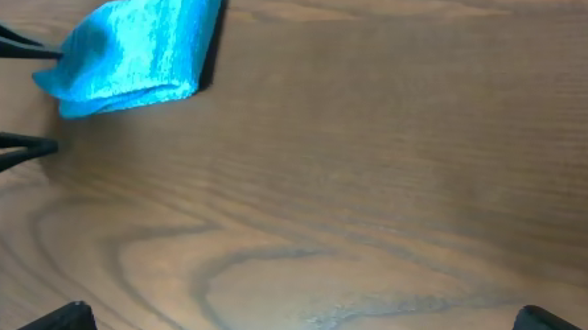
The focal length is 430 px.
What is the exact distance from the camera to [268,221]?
0.291 metres

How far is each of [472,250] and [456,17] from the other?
15.9cm

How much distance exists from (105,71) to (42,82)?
0.283ft

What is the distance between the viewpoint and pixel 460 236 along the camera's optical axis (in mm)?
236

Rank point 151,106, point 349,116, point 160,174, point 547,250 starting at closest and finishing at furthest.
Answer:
point 547,250, point 349,116, point 160,174, point 151,106

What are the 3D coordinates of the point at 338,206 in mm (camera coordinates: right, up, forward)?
(29, -27, 273)

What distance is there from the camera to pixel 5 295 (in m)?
0.373

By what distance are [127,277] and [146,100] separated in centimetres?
15.7

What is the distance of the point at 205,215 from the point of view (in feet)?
1.034

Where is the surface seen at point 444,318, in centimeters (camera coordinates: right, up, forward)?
(8.0, -8.2, 22.3)

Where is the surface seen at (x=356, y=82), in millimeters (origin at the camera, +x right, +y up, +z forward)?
(44, 58, 306)

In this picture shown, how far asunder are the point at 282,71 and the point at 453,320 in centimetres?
21.6

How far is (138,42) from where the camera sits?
373 mm

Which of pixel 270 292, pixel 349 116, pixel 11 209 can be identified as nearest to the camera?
pixel 270 292

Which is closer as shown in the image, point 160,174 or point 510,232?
point 510,232

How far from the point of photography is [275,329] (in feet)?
0.850

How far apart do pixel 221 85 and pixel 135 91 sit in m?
0.078

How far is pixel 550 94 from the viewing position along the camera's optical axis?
0.246 meters

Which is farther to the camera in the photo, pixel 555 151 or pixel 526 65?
pixel 526 65

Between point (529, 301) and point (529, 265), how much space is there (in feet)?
0.059

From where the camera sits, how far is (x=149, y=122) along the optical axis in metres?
0.381

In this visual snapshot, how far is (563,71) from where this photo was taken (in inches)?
9.75

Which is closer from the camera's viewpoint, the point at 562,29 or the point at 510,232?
the point at 510,232
